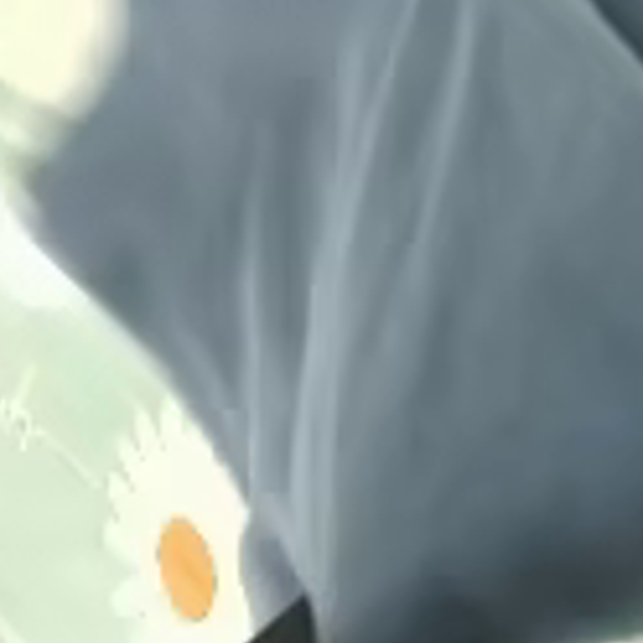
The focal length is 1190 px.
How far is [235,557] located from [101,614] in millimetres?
120

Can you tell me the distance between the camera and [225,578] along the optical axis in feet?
1.402

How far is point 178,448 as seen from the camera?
44.3 centimetres

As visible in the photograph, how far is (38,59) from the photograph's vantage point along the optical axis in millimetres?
499

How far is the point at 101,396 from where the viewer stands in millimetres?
489

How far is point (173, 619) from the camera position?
460 mm

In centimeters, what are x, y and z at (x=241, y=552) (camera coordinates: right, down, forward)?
(-2.9, 8.2, 41.8)

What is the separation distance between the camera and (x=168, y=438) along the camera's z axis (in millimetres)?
449

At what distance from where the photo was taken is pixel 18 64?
51.6 cm

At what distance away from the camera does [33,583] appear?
0.565 metres

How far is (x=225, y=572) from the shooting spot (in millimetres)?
427

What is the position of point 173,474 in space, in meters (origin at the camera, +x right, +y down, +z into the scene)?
(-0.056, 0.058, 0.448)

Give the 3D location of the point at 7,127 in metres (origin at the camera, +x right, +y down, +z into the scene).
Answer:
(-0.138, -0.085, 0.532)

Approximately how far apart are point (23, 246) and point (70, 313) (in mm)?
48

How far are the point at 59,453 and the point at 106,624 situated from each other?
7.8cm
